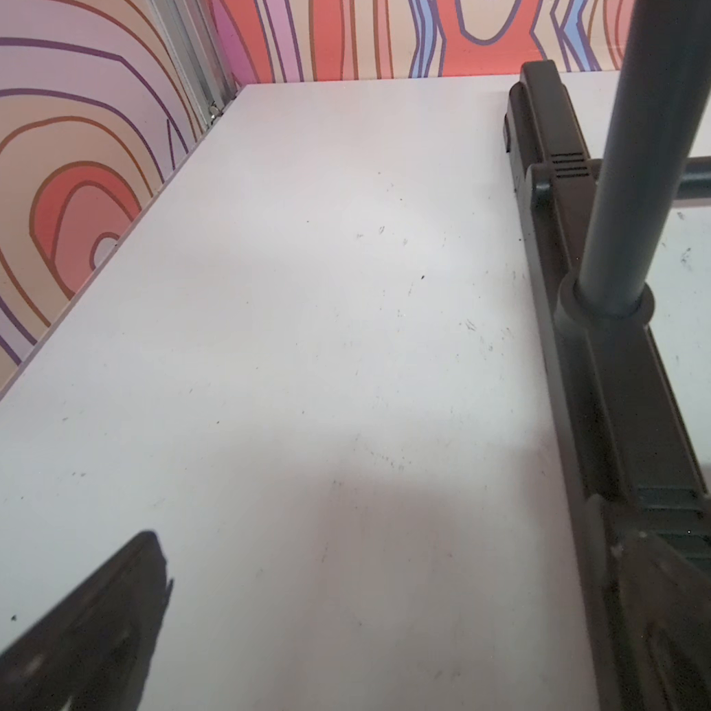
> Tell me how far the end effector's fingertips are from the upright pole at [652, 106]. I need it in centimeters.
11.3 cm.
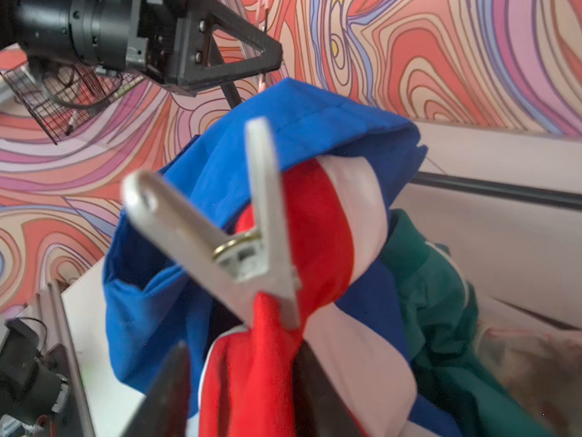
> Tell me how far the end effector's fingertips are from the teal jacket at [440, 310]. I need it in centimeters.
21.3 cm.
